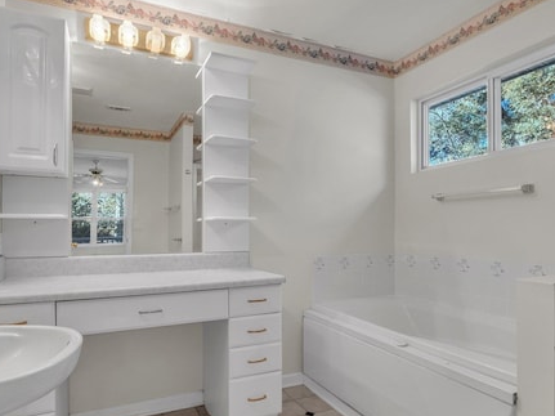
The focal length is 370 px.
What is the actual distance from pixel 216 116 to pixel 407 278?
6.22 ft

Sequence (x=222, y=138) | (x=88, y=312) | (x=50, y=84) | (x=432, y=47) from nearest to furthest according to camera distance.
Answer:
1. (x=88, y=312)
2. (x=50, y=84)
3. (x=222, y=138)
4. (x=432, y=47)

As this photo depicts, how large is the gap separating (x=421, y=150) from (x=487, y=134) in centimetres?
54

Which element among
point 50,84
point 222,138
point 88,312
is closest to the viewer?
point 88,312

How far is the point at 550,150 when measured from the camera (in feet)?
6.87

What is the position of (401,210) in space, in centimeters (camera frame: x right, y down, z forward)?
(100, 3, 304)

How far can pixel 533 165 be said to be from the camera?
217cm

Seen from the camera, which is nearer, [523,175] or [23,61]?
[23,61]

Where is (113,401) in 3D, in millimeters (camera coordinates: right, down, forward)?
(-946, 1119, 2082)

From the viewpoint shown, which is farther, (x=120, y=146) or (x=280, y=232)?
(x=280, y=232)

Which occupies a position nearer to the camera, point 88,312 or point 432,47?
point 88,312

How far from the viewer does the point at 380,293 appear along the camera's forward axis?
2.94m

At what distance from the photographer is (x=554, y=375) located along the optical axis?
1.15 metres

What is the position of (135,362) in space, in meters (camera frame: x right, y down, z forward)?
(-0.84, 0.92, 2.15)

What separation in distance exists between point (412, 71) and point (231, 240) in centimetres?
194

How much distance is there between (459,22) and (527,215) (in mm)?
1363

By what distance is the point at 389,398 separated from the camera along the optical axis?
1827 millimetres

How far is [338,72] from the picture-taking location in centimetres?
290

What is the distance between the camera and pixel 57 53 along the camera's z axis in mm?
1906

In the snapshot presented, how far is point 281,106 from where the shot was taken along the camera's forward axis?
2.68m

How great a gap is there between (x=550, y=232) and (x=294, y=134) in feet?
5.46

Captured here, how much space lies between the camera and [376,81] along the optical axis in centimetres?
307

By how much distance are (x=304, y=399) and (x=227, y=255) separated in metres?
1.05
